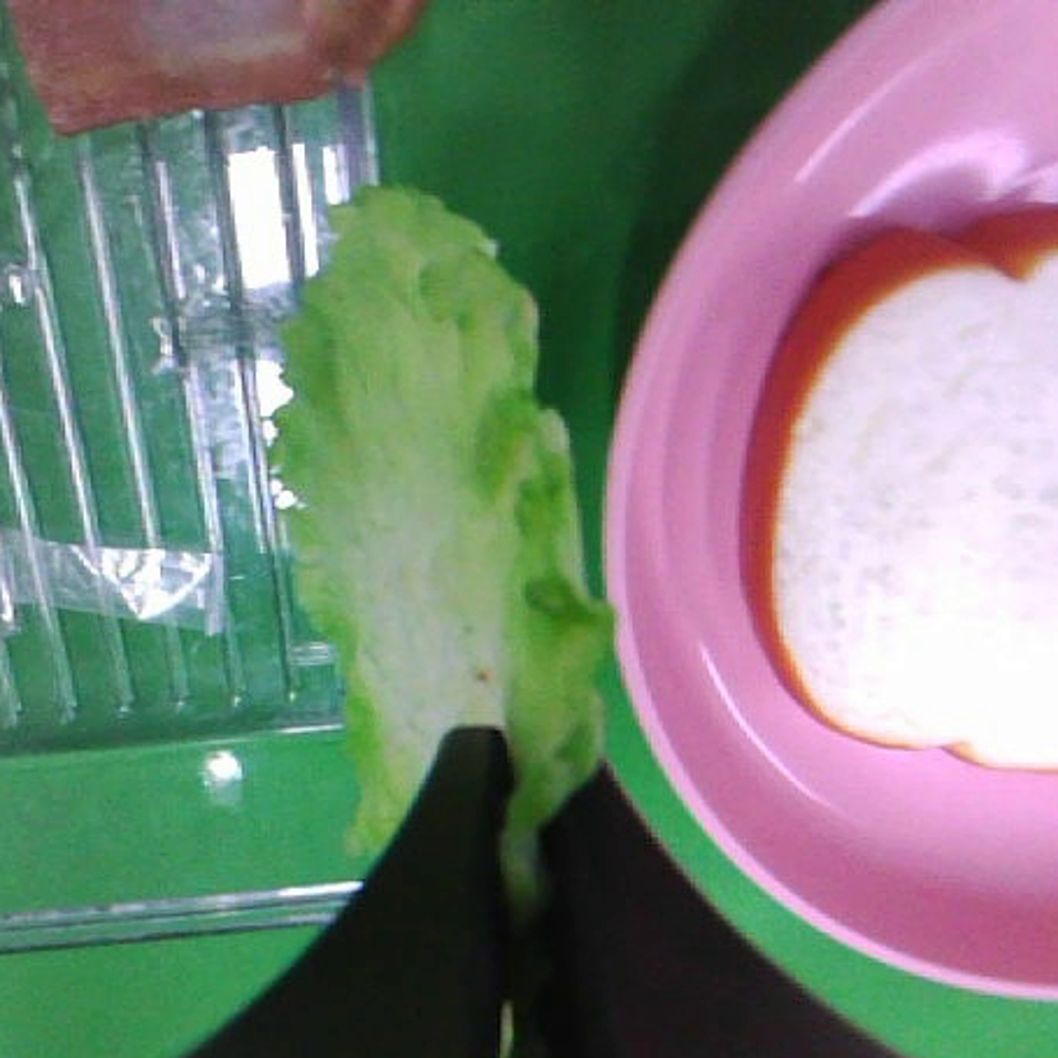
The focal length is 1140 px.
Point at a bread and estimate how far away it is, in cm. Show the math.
Location: (1026, 487)
Edges: (1001, 215), (1001, 766)
Apparent size = 766 − 215 = 551 px
Real size ≈ 10.0 cm
Distance = focal length × real size ÷ apparent size = 1140 × 10.0 ÷ 551 = 20.7 cm
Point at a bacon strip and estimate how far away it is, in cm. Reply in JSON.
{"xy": [210, 49], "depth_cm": 18.4}
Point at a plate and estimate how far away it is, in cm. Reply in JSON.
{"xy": [701, 605], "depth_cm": 21.1}
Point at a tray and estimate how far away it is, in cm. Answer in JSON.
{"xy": [5, 417], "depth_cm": 20.6}
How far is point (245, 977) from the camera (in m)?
0.253
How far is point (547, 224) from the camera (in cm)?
19.8
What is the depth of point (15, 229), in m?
0.195
